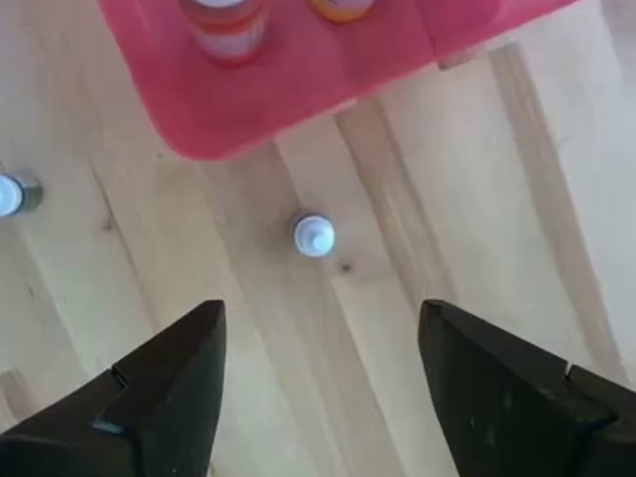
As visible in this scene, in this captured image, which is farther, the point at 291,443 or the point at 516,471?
the point at 291,443

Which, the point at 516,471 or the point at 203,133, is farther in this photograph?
the point at 203,133

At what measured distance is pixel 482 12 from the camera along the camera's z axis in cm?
26.5

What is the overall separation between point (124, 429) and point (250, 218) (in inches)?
8.20

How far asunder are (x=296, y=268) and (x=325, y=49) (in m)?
0.11

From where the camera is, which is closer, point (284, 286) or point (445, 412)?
point (445, 412)

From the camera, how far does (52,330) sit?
25.6cm

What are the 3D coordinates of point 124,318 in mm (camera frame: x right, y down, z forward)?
(-98, 41, 260)

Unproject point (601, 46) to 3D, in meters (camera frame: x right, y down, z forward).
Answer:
(0.143, -0.098, 0.275)

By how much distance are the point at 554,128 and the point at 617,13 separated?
65mm

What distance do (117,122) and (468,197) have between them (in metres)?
0.18

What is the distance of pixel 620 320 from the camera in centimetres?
29.5

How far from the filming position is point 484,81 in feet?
0.88

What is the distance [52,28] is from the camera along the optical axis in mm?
240

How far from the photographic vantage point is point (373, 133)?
10.44 inches

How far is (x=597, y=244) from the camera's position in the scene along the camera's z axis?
0.29 meters

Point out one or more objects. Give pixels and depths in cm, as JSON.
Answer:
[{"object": "small white-capped bottle", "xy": [317, 237], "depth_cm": 22.8}]

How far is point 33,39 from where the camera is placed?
9.41 inches
